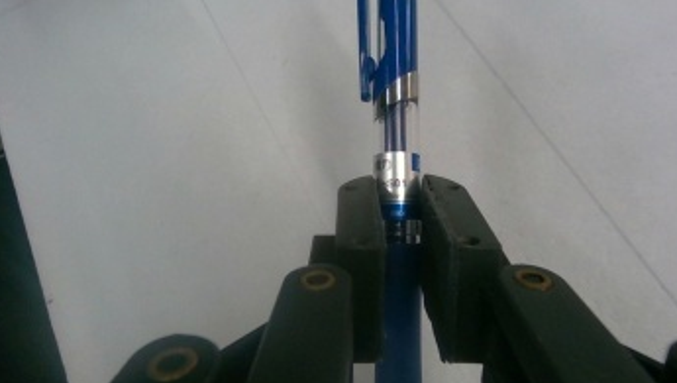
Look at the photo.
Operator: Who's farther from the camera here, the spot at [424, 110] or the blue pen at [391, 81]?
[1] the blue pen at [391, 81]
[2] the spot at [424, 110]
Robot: 2
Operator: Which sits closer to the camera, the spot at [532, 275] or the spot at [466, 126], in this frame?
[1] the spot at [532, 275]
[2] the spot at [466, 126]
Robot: 1
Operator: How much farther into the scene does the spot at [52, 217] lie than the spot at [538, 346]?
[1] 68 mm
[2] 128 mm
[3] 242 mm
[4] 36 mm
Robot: 2
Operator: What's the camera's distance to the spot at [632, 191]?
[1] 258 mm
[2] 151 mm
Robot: 2
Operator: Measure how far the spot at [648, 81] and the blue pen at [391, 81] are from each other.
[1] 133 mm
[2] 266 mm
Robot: 1
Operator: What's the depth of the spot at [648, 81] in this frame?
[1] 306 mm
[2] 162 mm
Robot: 2
